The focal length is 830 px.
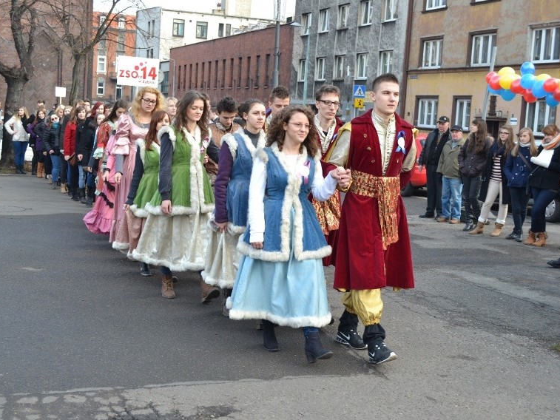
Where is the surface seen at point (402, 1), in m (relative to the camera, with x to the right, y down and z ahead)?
(6.18, -10.49, 41.73)

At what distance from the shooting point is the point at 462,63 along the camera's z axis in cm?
3720

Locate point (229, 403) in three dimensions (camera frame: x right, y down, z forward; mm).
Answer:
(-308, 1186, 5067)

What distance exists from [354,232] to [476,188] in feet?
31.4

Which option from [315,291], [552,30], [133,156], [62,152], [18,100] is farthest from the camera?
[552,30]

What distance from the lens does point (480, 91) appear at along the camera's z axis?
35701mm

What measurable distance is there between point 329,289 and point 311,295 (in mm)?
3078

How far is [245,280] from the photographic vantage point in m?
6.25

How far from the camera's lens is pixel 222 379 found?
555cm

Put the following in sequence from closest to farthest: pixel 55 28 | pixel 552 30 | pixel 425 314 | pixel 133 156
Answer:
pixel 425 314, pixel 133 156, pixel 552 30, pixel 55 28

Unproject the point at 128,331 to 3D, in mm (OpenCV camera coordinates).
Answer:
(-1243, 998, 6767)

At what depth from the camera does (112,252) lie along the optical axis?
430 inches

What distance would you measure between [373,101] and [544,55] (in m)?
28.3

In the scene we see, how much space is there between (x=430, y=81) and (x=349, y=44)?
375 inches

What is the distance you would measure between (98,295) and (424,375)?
12.0 ft

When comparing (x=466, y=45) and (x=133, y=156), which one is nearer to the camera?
(x=133, y=156)

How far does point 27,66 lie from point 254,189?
20.6 m

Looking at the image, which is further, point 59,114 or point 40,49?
point 40,49

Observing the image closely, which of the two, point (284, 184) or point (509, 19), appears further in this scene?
point (509, 19)

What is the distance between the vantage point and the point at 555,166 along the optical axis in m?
12.7

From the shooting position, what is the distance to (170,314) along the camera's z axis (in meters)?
7.46

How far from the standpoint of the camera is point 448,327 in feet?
24.5

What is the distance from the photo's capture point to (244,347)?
6.42 metres
